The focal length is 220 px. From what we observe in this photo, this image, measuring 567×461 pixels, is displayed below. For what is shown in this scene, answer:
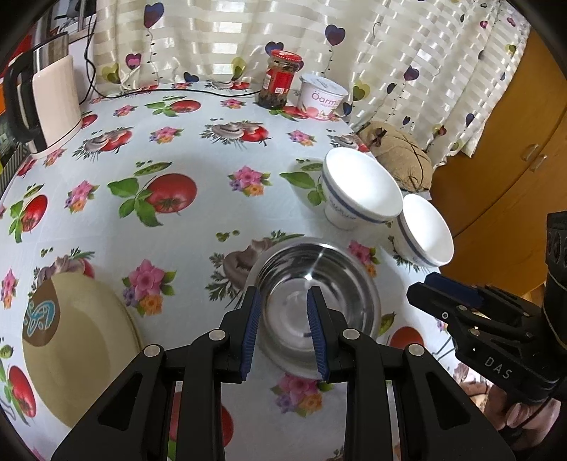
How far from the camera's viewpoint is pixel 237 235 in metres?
0.23

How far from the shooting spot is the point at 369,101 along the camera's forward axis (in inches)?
21.58

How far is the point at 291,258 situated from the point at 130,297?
6.39 inches

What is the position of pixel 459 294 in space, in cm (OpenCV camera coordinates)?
(14.9, 4.7, 13.4)

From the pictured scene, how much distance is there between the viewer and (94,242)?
17.7 centimetres

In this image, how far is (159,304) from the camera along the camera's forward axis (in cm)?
17.2

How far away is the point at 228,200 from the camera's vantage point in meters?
0.26

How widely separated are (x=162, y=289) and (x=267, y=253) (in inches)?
4.22

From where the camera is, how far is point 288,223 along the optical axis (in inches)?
10.28

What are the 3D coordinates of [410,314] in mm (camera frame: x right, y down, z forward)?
(169, 100, 239)

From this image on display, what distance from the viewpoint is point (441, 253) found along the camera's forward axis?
0.25 m

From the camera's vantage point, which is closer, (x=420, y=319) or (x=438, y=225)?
(x=420, y=319)

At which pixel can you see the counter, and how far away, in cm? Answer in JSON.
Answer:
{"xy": [198, 227], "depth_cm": 22.6}

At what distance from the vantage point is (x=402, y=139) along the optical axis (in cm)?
59.8

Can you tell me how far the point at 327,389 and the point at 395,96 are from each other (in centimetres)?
84.7

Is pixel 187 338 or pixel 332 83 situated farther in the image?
pixel 332 83

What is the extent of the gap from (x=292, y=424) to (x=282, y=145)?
38.3 centimetres

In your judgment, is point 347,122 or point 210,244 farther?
point 347,122
